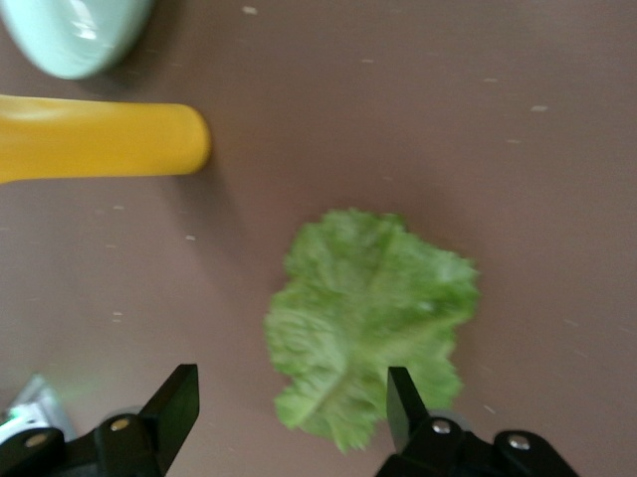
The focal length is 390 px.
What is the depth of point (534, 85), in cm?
15.7
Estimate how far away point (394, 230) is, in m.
0.197
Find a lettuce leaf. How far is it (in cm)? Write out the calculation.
Pixel: (372, 300)
Endpoints: (268, 314), (452, 348)
Size in the image = sqrt((452 - 268)**2 + (348 - 314)**2) = 187 px
Actual size ~ 10.3 cm
Distance from the camera = focal length * actual size / size in the image = 390 * 10.3 / 187 = 21.5 cm
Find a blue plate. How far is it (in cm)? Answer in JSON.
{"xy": [72, 39], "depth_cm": 30.2}
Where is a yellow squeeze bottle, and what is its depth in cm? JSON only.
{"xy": [52, 138], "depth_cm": 17.8}
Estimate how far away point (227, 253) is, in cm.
27.2
